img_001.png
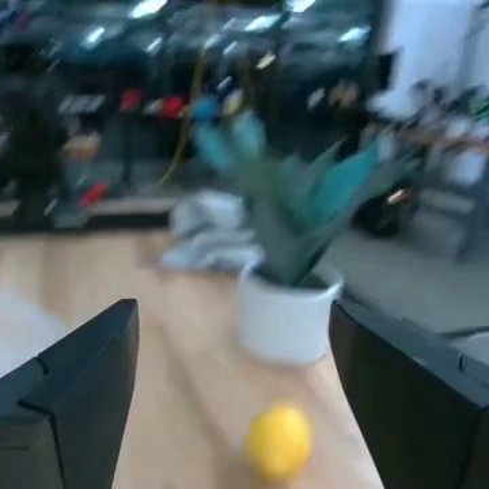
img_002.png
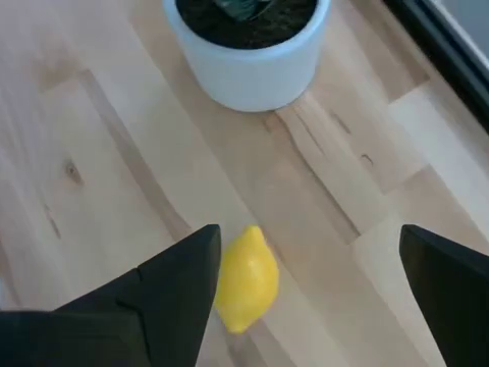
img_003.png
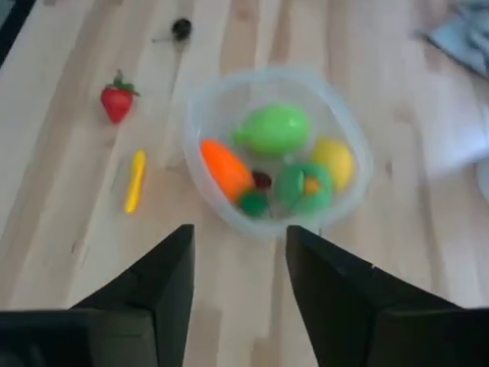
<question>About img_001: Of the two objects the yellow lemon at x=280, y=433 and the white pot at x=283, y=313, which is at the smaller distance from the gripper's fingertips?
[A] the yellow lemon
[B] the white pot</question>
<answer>[A]</answer>
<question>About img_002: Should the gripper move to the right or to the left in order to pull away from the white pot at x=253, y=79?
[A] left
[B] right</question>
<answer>[B]</answer>
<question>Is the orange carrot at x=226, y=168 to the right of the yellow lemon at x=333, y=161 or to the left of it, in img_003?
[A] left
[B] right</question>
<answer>[A]</answer>
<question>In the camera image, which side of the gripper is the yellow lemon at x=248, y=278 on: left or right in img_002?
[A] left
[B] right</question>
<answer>[A]</answer>
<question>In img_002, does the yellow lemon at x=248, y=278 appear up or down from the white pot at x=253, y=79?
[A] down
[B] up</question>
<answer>[A]</answer>
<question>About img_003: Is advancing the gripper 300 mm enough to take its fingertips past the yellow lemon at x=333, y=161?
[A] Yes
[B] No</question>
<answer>[A]</answer>
